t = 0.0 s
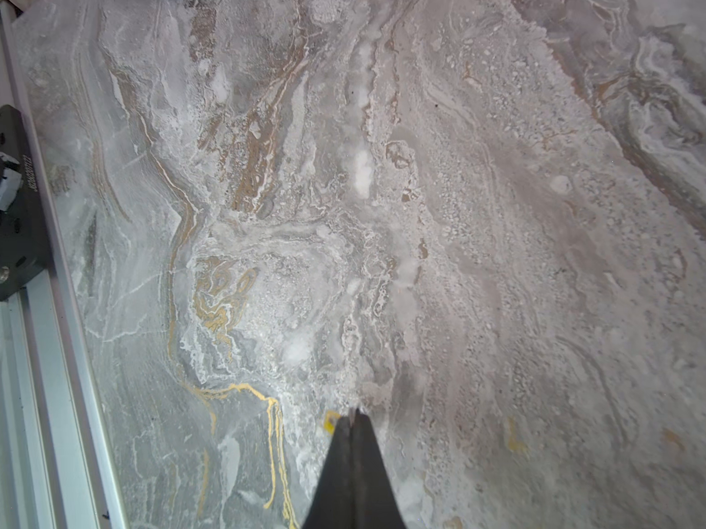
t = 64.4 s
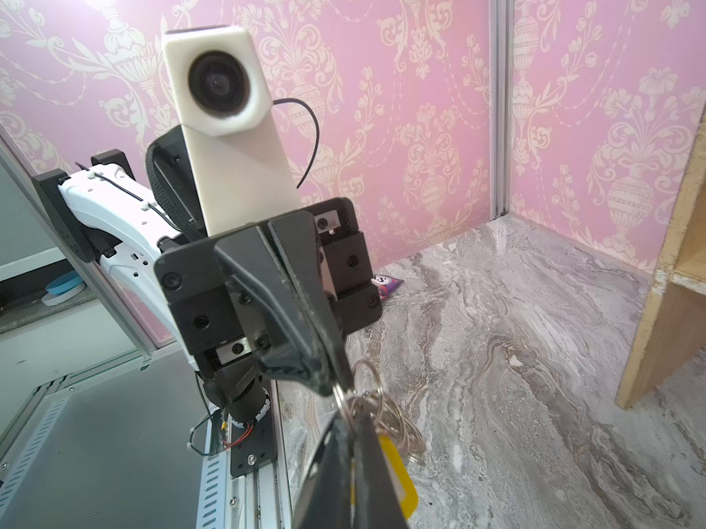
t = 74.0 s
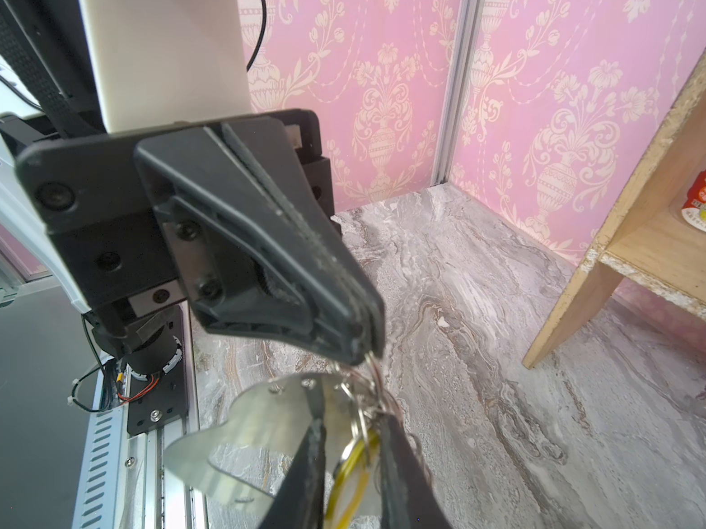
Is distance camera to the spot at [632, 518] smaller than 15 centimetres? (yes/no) no
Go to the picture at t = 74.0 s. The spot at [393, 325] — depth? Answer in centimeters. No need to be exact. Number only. 52
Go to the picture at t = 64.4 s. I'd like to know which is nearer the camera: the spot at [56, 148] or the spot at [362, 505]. spot at [362, 505]
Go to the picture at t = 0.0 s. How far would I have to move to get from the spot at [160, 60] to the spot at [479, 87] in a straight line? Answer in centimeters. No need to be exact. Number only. 28
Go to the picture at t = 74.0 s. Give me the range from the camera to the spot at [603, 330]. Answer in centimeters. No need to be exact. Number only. 51
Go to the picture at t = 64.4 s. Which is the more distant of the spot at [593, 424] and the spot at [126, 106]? spot at [126, 106]
